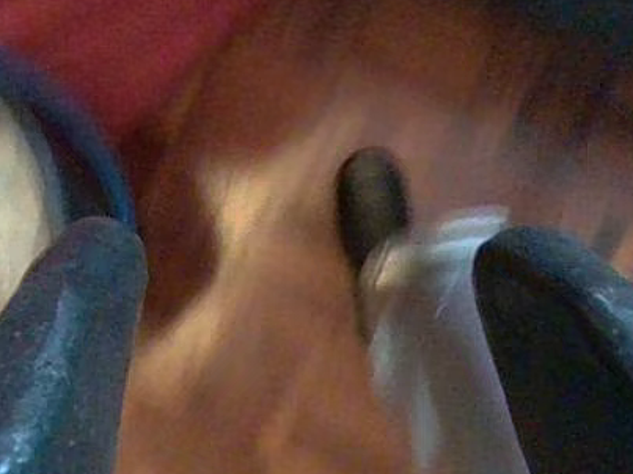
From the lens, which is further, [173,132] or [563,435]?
[173,132]

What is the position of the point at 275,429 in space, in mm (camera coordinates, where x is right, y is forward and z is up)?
(-44, 654, -199)

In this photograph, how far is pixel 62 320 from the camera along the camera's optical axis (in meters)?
0.066

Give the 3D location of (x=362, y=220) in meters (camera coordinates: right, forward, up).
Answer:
(0.041, 0.605, 0.016)

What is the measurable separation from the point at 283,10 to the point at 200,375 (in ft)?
1.279

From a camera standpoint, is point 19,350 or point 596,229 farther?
point 596,229

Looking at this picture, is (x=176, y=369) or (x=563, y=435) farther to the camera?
(x=176, y=369)

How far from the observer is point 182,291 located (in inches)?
25.92

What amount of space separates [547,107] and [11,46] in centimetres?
48.2

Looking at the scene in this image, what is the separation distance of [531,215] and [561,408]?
1.903 feet

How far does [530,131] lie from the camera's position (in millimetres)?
629

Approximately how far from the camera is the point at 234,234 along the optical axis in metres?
0.652

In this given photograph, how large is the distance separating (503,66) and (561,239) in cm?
58.0

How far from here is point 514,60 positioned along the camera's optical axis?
628mm

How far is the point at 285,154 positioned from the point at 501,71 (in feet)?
0.748

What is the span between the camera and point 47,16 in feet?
1.354

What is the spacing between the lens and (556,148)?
62.8 cm

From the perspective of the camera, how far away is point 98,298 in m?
0.073

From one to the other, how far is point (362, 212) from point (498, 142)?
0.154 metres

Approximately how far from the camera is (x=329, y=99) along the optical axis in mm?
640

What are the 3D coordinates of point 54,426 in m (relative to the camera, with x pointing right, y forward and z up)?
(-0.025, 0.058, -0.018)
